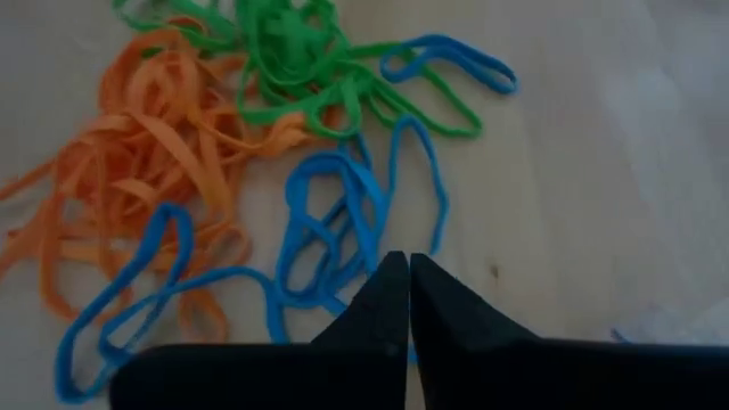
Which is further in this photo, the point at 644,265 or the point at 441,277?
the point at 644,265

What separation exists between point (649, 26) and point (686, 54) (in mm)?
24

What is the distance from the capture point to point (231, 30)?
0.619 ft

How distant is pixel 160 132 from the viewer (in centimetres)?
14.3

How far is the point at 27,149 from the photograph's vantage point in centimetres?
17.1

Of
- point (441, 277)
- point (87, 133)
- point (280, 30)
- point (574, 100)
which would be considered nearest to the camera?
point (441, 277)

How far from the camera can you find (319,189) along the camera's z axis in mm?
168

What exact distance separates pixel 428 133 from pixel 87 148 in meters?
0.146

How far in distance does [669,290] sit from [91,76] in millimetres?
289

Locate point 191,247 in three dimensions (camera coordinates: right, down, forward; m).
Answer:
(-0.070, 0.016, 0.146)

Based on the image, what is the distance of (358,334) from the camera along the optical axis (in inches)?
2.43

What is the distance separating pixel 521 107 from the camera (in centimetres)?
18.6

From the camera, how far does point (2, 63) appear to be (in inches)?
7.38

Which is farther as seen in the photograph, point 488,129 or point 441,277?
point 488,129

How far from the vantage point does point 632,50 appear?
0.201 meters

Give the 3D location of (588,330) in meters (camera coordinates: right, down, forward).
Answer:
(0.090, 0.051, 0.149)

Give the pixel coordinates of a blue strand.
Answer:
(336, 298)

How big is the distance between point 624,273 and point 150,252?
0.644ft
